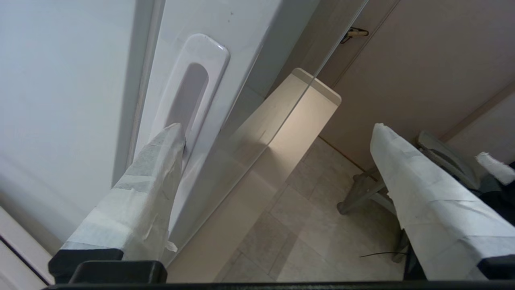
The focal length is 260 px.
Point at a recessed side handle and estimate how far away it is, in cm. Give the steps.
Pixel: (199, 69)
Edge pixels: (165, 90), (209, 107)
Apparent size = √((209 - 165)² + (107 - 90)²) = 47 px
Real size ≈ 2.2 cm
Depth = focal length · real size / apparent size = 260 · 2.2 / 47 = 12.2 cm
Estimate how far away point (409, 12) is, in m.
1.581
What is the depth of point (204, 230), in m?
0.393
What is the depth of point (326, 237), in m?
1.615
